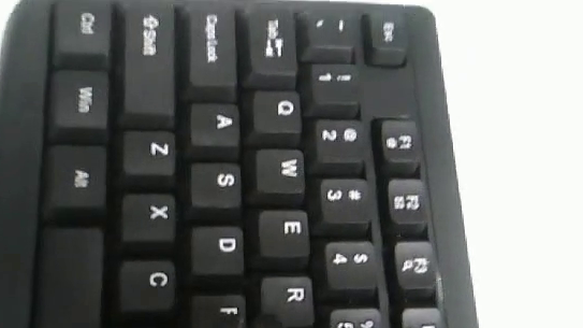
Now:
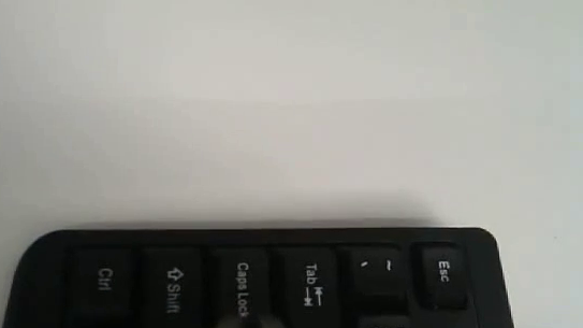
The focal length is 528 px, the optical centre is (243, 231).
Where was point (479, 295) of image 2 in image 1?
[418, 56]
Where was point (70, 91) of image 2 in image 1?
out of view
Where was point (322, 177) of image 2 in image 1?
out of view
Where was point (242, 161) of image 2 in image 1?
out of view
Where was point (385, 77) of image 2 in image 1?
out of view
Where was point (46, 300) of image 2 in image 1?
[34, 42]
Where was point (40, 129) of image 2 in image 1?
out of view
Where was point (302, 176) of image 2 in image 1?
out of view
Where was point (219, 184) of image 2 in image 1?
out of view
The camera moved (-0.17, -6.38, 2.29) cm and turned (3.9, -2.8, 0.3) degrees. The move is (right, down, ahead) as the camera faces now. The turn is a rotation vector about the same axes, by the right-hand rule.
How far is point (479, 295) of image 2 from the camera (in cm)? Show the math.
In image 1: (418, 56)
Lens distortion: small
Without the rotation = (418, 56) rotated by (-3.9, 2.8, -0.3) degrees = (442, 91)
Disparity in y = 91 - 295 = -204 px
Pixels from centre = 91 - 231 = -140 px
Depth = (focal length * move down - pixels from centre * move ahead) / disparity = (528 * (-6.38) - (-140) * 2.29) / (-204) = (-3368.64 - (-320.6)) / (-204) = -3048.04 / (-204) = 14.9 cm
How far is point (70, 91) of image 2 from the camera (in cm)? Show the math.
In image 1: out of view, so can't triangulate
Depth by eye ~ 18.2 cm
